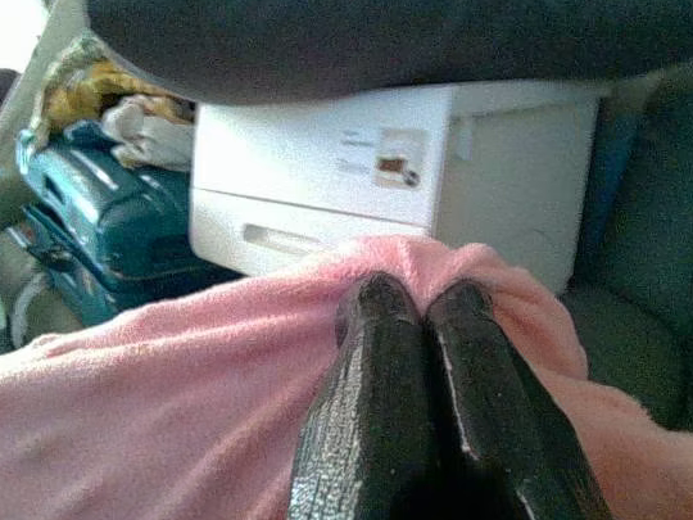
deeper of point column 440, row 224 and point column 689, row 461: Point column 440, row 224.
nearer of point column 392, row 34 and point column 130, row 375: Point column 130, row 375.
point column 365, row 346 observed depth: 7 centimeters.
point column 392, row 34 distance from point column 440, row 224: 15 centimeters.
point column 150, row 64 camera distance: 39 centimeters.
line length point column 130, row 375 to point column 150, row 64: 34 centimeters.
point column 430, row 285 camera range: 10 centimeters.
